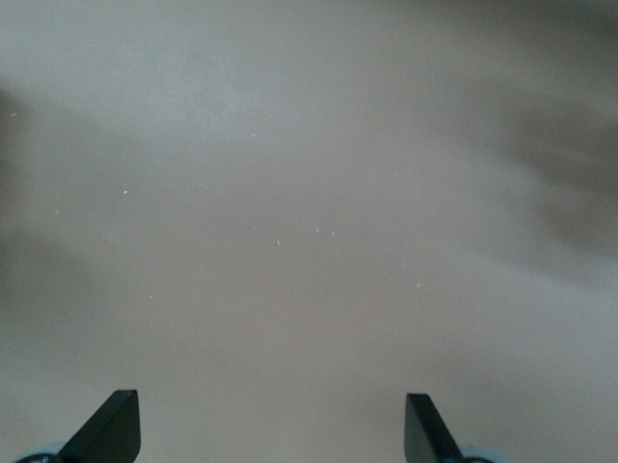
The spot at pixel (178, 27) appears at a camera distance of 0.591 meters.
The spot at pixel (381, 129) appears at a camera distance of 0.581 meters.
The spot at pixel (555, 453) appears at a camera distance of 0.598 meters.
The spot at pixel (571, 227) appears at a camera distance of 0.573 meters.
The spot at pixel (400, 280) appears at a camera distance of 0.596 meters.
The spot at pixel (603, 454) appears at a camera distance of 0.594 meters.
